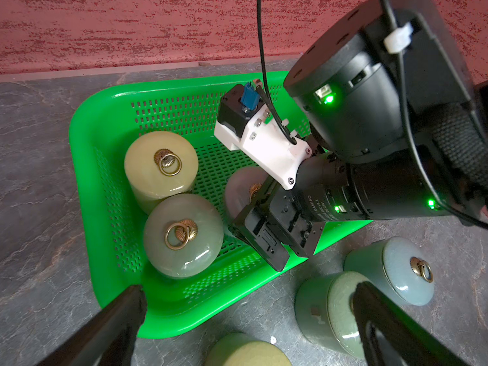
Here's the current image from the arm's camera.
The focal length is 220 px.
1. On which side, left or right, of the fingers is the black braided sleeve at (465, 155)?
right
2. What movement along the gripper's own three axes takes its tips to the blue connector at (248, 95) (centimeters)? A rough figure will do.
left by 0 cm, up by 6 cm, forward by 13 cm
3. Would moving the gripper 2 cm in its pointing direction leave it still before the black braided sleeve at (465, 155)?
yes
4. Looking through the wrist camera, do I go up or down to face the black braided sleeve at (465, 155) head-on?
up
